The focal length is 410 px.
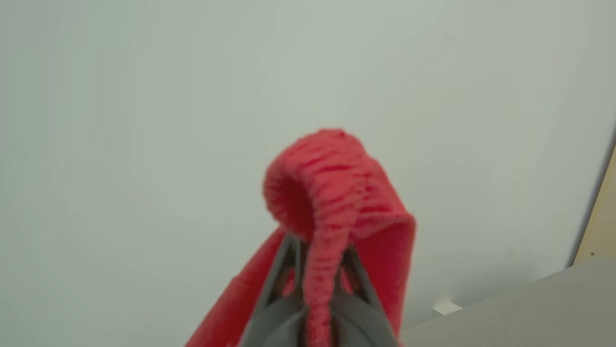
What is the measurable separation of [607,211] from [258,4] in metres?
1.225

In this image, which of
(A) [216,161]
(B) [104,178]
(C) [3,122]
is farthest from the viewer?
(A) [216,161]

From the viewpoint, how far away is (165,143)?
584 mm

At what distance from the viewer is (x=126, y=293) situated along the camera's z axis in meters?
0.602

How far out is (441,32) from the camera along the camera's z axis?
83.3 centimetres

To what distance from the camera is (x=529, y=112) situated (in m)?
1.079

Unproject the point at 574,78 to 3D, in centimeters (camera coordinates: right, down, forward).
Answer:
(75.2, -26.7, 116.3)

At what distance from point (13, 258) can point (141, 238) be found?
0.160 m

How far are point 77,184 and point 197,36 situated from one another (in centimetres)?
25.6

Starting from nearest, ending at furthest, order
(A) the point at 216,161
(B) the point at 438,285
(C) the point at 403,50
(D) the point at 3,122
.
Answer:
(D) the point at 3,122 → (A) the point at 216,161 → (C) the point at 403,50 → (B) the point at 438,285

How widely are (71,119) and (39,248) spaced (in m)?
0.174

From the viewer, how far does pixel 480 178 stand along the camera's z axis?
104.0cm

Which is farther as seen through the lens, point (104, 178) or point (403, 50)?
point (403, 50)

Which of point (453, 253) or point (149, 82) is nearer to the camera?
point (149, 82)

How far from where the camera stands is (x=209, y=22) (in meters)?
0.580

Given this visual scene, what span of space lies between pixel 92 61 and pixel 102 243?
0.244 m

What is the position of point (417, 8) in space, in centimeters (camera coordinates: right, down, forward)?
(20.4, -30.6, 78.2)

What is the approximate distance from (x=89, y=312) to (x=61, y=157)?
230mm

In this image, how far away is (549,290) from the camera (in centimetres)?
81.5

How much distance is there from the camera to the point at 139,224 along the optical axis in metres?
0.589

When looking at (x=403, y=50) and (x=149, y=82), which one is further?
(x=403, y=50)

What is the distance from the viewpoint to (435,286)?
1042mm

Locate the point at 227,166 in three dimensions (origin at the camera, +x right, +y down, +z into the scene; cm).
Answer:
(-12.6, -1.1, 64.7)
